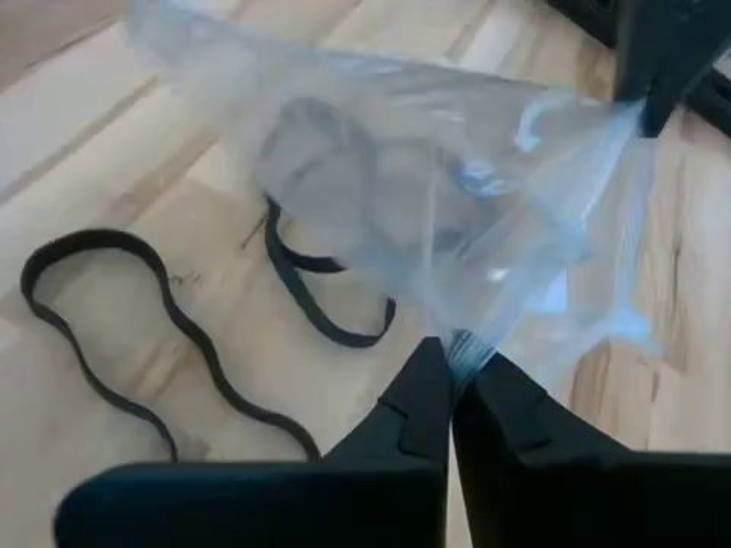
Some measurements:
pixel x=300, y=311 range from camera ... 24.9 cm
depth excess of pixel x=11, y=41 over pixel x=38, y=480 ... 7.9 cm
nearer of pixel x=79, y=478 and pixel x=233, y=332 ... pixel x=79, y=478
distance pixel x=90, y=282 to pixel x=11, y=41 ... 14.3 cm
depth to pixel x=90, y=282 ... 22.2 cm
